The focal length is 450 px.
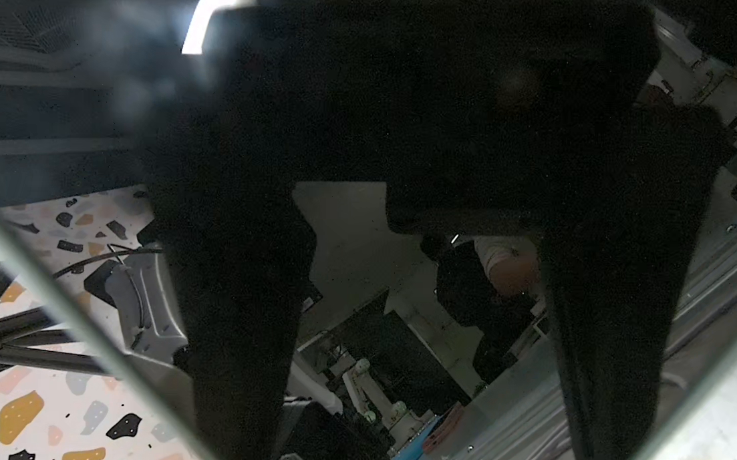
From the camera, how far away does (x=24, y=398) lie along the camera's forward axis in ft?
2.27

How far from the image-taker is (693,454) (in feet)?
0.37

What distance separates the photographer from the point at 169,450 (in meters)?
0.73

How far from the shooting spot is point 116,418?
28.42 inches

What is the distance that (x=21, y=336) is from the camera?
49.1cm

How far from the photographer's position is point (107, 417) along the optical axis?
0.72 m

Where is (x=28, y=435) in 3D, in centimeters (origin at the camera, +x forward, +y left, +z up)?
(67.7, 45.8, -26.3)

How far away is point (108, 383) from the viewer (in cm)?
73.5

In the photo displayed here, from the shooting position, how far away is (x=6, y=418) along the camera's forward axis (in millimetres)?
675

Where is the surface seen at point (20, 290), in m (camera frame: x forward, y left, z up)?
(0.662, 0.457, -0.075)

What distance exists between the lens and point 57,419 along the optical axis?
0.69 metres
